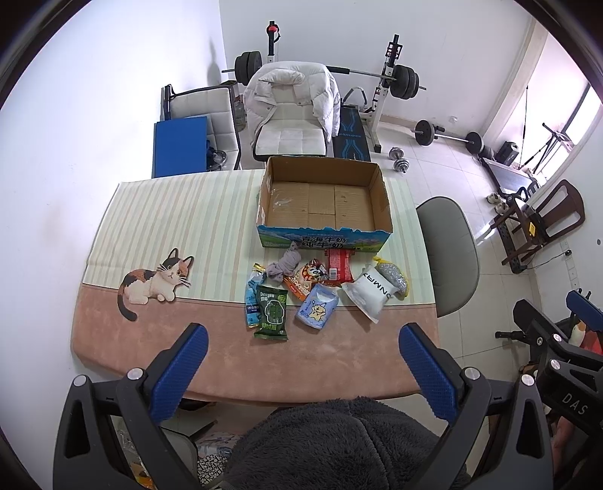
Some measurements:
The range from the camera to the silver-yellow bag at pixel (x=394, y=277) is 58 cm.
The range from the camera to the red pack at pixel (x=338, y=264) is 60 cm.
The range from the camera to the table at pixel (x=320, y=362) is 51 cm.
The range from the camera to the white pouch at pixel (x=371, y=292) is 54 cm.
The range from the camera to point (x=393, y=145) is 196 cm.
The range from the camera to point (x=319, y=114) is 130 cm.
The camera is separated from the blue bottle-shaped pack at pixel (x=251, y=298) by 56 cm.
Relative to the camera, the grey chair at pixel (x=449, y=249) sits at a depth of 59 cm.
